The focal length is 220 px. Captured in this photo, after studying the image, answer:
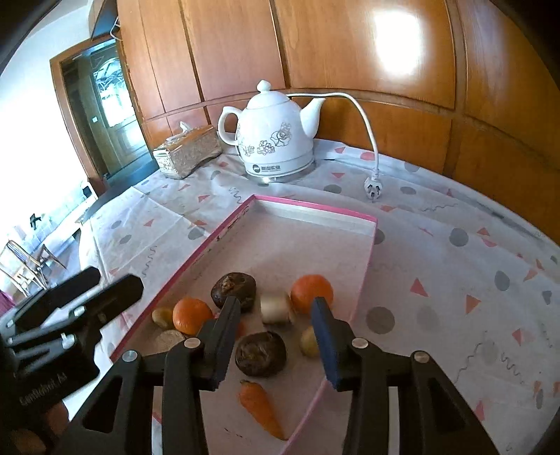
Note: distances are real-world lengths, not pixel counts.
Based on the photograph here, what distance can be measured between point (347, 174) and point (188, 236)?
30.8 centimetres

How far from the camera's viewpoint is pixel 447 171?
30.6 centimetres

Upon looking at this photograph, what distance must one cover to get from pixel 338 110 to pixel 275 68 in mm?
195

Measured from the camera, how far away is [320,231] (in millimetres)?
279

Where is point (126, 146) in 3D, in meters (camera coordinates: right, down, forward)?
(-2.810, -1.831, 3.034)

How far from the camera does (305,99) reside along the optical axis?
41.2 centimetres

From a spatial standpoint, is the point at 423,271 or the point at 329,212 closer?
the point at 423,271

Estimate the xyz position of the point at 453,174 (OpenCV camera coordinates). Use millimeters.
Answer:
(350, -136, 300)

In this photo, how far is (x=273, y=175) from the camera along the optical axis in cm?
39.6

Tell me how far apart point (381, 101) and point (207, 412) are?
53.1cm

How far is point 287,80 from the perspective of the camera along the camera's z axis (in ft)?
1.348

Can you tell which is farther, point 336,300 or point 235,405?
point 336,300

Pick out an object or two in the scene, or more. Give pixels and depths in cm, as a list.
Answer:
- whitish cylinder [276, 308]: 18.3 cm
- silver tissue box [189, 154]: 50.5 cm
- dark round fruit [260, 353]: 15.5 cm
- small yellowish fruit [308, 341]: 16.1 cm
- patterned cloth [455, 280]: 19.3 cm
- carrot [260, 407]: 12.9 cm

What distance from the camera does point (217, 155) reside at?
1.908ft

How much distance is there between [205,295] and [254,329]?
0.074m

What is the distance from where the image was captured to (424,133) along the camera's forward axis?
297mm

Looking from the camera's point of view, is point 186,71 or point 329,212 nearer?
point 329,212

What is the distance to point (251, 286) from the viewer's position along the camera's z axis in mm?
211
